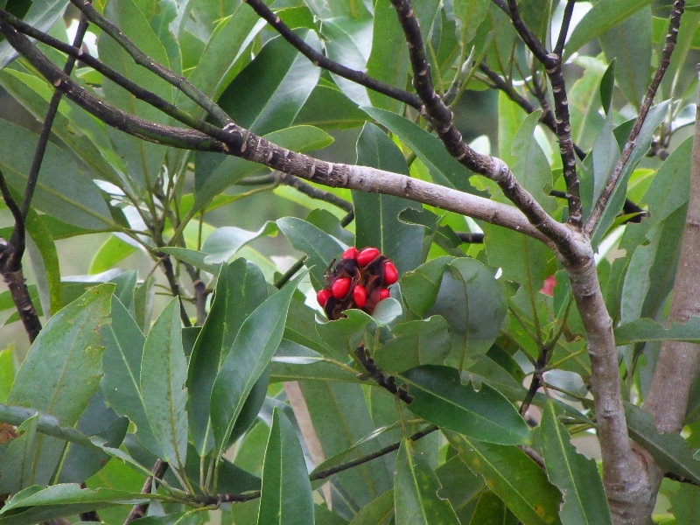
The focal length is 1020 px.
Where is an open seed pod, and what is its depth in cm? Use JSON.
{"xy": [357, 282], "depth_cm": 57.6}
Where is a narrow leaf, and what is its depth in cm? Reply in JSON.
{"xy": [248, 361], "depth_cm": 59.6}
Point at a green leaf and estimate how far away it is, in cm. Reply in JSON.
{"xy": [62, 370], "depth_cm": 63.5}
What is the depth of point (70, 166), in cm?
75.2
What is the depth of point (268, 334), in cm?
58.5
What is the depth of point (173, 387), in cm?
60.8
